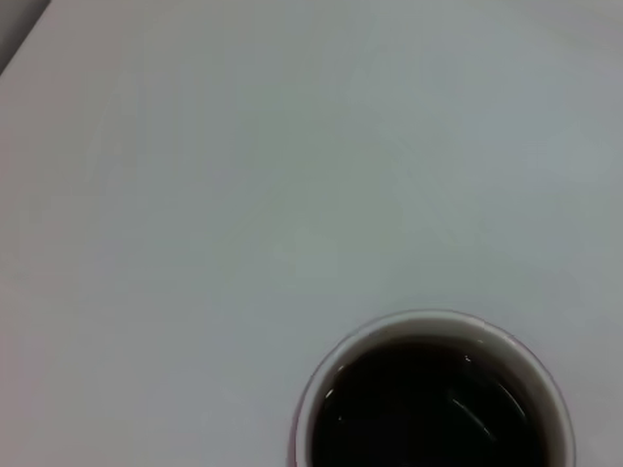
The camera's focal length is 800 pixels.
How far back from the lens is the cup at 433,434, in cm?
Its depth is about 30.2 cm.
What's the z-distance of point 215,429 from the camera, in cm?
Around 32.2 cm.
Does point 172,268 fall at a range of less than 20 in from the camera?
Yes.
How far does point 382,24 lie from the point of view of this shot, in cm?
Depth: 38.8 cm.
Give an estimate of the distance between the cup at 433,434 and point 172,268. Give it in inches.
Approximately 5.2 in.
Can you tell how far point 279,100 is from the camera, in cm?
37.6 cm.
